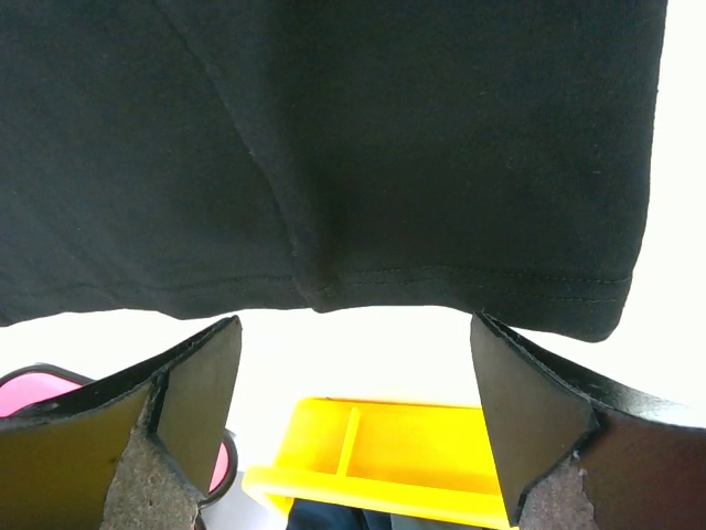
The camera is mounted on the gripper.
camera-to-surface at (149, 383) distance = 3.4 inches
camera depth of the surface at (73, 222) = 7.8 inches
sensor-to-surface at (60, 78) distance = 5.6 inches
